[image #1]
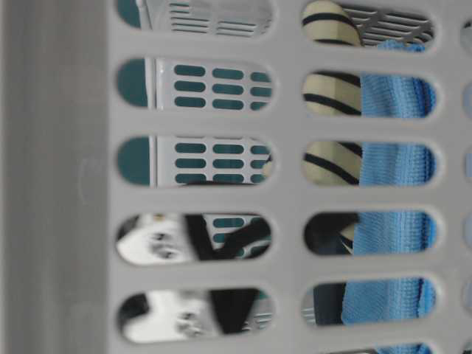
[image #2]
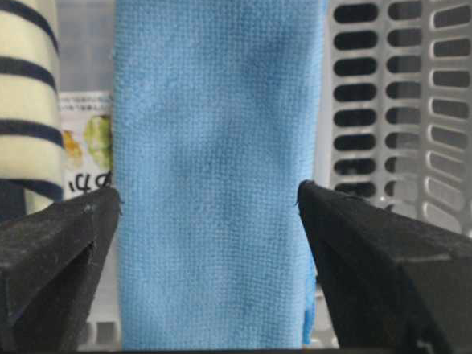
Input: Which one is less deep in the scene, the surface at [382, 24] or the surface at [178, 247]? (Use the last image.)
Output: the surface at [178, 247]
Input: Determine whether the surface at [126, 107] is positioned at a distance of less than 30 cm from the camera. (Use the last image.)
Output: yes
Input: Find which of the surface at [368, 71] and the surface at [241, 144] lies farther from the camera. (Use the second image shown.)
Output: That's the surface at [368, 71].
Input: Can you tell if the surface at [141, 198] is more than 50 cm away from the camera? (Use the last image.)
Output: no
